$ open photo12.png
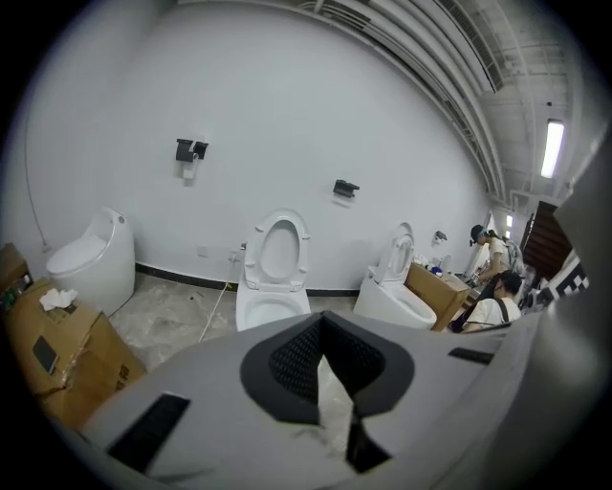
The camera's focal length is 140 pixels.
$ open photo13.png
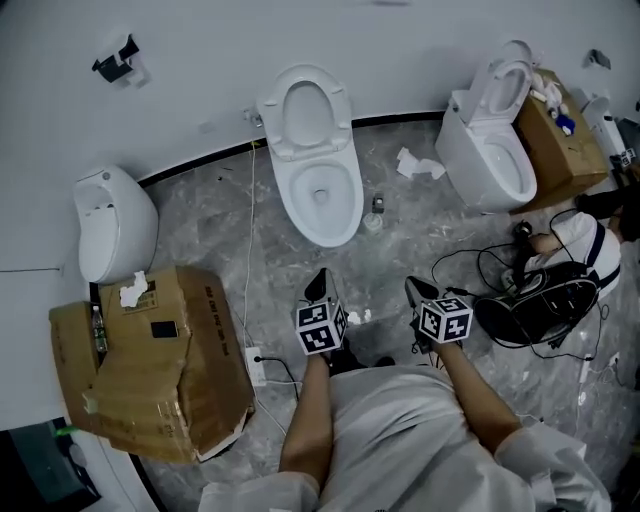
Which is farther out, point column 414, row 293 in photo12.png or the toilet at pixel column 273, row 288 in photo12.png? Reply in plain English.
Point column 414, row 293 in photo12.png is deeper.
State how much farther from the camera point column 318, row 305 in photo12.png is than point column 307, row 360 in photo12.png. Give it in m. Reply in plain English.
Looks like 1.221 m.
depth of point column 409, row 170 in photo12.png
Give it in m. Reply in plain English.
The camera is 1.214 m from point column 409, row 170 in photo12.png.
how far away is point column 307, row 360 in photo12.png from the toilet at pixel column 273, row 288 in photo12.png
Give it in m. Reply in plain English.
Around 0.718 m.
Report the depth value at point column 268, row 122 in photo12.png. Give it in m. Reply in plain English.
About 0.753 m from the camera.
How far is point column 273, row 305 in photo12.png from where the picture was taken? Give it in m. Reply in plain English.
0.775 m from the camera.
